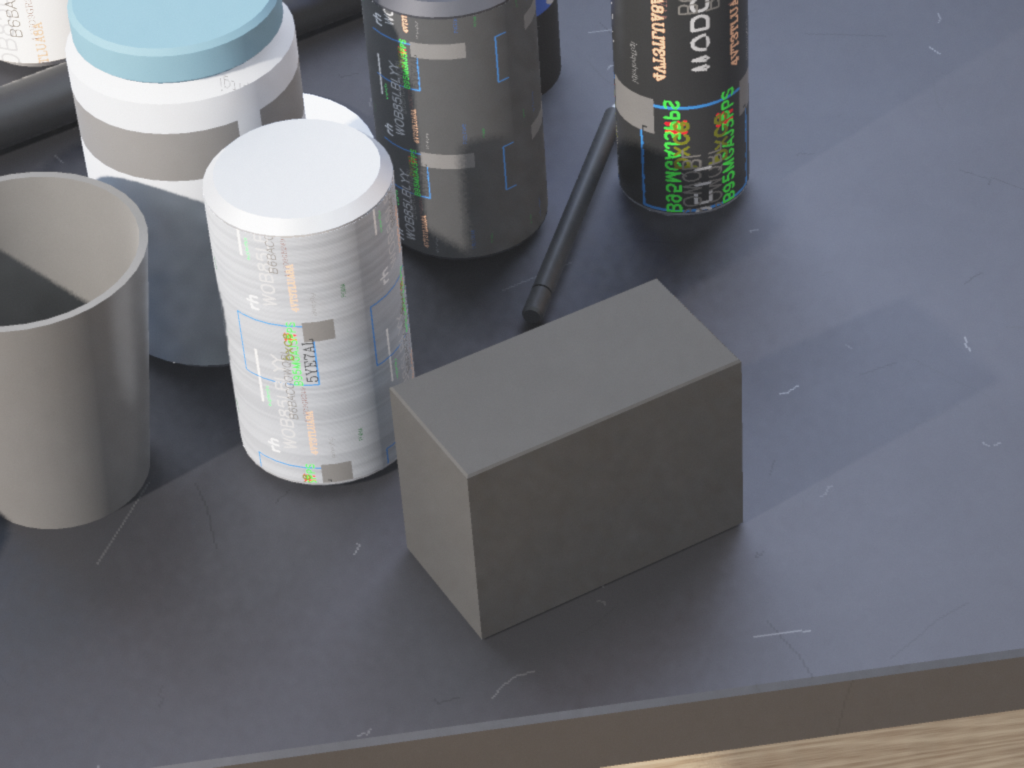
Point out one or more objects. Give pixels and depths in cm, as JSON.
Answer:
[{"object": "box", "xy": [569, 455], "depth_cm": 98.1}]

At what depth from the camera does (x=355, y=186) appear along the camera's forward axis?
3.309ft

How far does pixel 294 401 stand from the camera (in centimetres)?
104.5

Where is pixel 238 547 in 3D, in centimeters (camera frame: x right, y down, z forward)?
(-9.8, 5.8, 105.4)

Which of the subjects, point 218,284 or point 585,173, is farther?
point 585,173

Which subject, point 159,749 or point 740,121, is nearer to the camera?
point 159,749

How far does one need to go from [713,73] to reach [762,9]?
0.545 feet

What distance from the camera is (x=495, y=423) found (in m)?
0.98

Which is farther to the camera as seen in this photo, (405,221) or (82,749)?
(405,221)

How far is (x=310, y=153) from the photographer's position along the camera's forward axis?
102.5 cm

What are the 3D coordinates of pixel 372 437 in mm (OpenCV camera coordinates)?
(-50, 19, 1063)

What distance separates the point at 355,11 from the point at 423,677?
0.40 m

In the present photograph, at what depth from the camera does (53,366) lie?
100.6 centimetres

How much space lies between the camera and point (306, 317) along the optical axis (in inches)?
40.14

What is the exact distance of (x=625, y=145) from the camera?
1.17 m

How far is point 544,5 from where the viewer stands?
1231 millimetres

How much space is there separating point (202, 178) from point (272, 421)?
0.301 ft

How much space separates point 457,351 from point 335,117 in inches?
6.36
